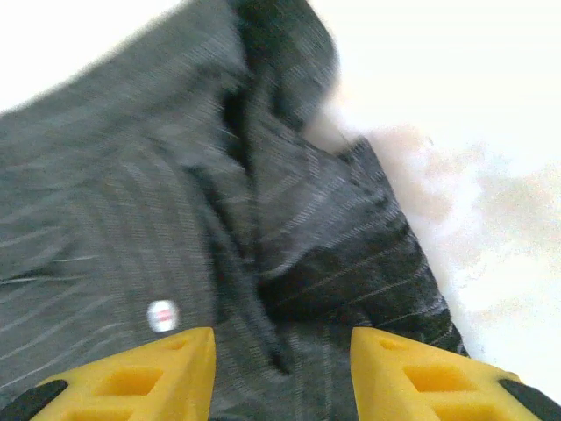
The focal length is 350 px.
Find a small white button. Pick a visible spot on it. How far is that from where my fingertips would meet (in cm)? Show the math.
Where the fingertips would meet: at (282, 344), depth ≈ 9.3 cm
Small white button: at (161, 316), depth ≈ 12.4 cm
Forward = object depth − fingertip depth = 12.4 − 9.3 = 3.1 cm
Right of the fingertips ≈ -4.4 cm
Down from the fingertips ≈ 0.2 cm
Distance = √(forward² + right² + down²) = √(3.1² + (-4.4)² + 0.2²) = 5.4 cm
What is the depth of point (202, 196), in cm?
11.8
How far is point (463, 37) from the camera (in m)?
0.10
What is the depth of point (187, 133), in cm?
11.6
